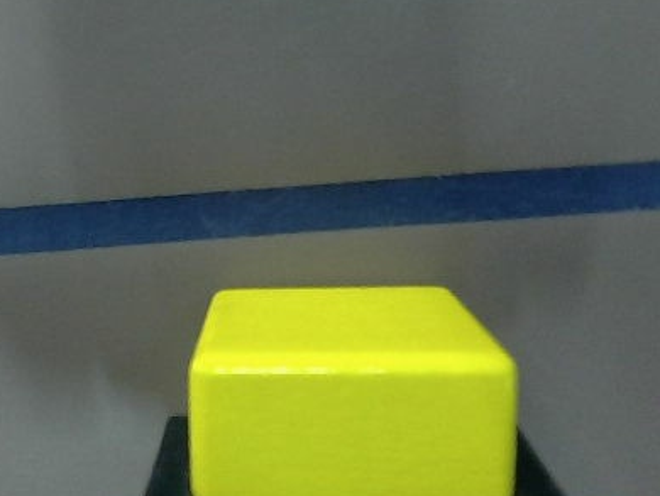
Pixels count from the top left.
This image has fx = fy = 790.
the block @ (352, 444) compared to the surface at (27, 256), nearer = block @ (352, 444)
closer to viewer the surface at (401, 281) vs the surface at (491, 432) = surface at (491, 432)
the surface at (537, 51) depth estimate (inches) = 6.6
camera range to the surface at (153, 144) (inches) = 6.5
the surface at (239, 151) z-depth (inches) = 6.6
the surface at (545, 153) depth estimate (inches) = 6.8
